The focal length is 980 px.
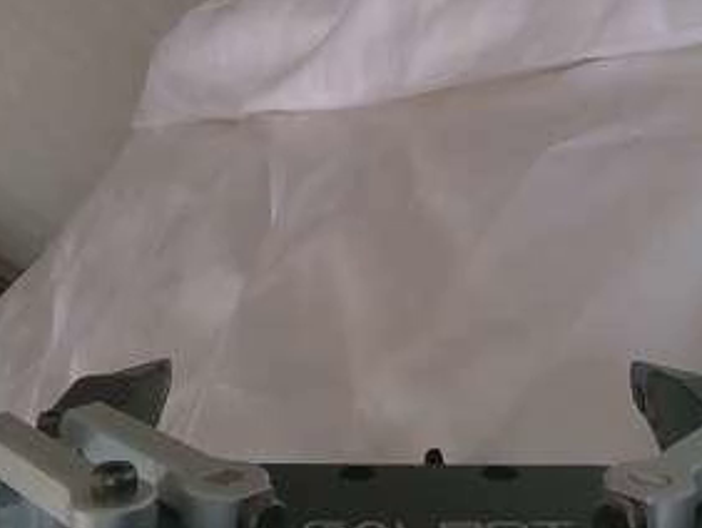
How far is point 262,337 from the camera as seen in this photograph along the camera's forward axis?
425 mm

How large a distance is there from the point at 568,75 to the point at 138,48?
3227 mm

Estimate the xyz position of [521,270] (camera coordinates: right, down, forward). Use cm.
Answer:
(5.6, 0.2, 31.9)

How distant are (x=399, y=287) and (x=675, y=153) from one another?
0.12m

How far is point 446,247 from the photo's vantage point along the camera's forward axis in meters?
0.36

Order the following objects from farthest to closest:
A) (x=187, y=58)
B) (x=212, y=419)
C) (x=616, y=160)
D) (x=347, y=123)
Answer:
(x=187, y=58)
(x=347, y=123)
(x=212, y=419)
(x=616, y=160)

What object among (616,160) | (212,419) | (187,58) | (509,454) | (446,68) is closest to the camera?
(509,454)

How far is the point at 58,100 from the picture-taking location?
3.36 meters

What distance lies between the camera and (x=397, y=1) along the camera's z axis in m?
0.53

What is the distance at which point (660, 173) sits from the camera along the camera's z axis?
0.29m

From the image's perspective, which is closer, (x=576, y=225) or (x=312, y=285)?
(x=576, y=225)

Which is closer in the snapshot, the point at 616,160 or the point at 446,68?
the point at 616,160

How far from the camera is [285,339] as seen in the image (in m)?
0.41

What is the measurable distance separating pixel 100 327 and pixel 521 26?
453mm

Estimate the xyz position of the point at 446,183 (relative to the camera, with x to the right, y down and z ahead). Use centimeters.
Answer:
(3.9, -3.3, 39.4)

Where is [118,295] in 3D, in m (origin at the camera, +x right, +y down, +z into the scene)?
(-0.182, 0.023, 0.775)

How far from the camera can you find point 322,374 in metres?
0.37

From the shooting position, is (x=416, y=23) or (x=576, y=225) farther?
(x=416, y=23)

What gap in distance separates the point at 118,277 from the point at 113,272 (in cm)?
1.8

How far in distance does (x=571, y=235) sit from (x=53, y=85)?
329.1 cm

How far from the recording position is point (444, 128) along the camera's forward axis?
0.44 meters

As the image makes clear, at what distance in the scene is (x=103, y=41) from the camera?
11.092ft

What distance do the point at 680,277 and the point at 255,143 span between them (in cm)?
58.4
